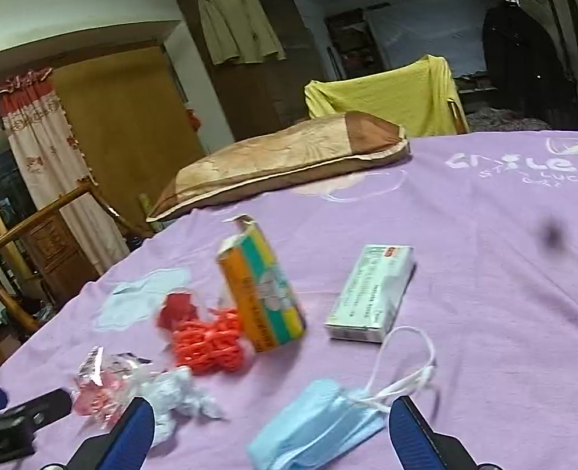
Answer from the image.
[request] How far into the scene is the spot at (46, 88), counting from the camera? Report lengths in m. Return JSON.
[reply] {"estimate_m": 1.612}
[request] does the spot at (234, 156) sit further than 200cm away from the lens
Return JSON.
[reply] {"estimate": false}
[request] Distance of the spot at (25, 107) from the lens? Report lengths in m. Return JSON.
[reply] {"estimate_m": 1.495}
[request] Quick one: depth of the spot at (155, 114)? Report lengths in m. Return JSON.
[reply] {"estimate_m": 2.352}
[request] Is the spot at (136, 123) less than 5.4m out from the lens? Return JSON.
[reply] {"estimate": true}
